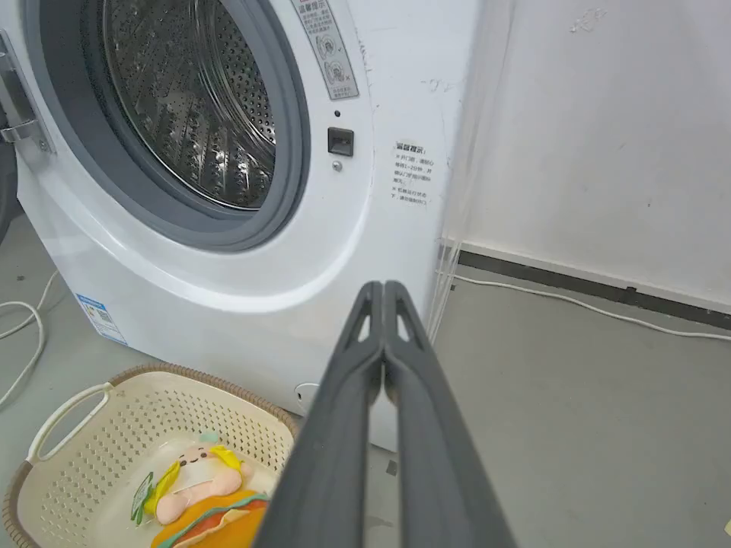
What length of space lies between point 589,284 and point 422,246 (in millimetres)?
695

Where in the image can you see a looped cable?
[41, 338]

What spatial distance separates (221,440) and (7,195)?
0.437m

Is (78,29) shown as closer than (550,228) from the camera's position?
Yes

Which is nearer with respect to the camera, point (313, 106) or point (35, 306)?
point (313, 106)

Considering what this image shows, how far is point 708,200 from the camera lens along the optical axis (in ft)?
2.171

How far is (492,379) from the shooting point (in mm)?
700

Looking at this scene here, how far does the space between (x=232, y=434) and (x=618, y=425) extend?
0.640m

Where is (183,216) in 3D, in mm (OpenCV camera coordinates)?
(-238, -75, 489)

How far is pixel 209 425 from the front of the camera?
569 millimetres

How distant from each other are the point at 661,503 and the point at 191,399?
2.348 feet

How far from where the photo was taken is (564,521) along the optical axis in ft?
1.699

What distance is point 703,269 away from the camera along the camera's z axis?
73.4 centimetres

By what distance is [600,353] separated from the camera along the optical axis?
741mm

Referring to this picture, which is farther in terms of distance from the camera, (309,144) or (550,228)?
(550,228)

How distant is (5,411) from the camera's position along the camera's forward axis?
632 millimetres

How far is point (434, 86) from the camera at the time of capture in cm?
24.3

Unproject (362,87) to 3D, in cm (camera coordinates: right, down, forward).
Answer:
(-0.2, -14.1, 27.8)
